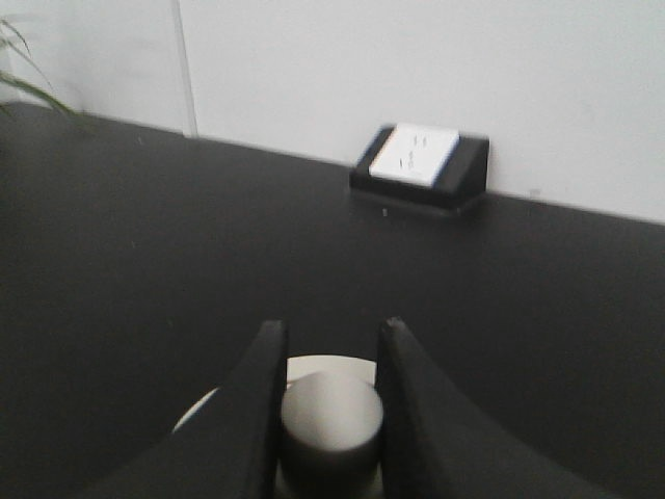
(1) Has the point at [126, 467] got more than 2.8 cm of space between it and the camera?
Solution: yes
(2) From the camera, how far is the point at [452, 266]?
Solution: about 46.6 cm
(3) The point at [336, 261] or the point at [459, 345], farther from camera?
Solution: the point at [336, 261]
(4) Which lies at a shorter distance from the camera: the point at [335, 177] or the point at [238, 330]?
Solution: the point at [238, 330]
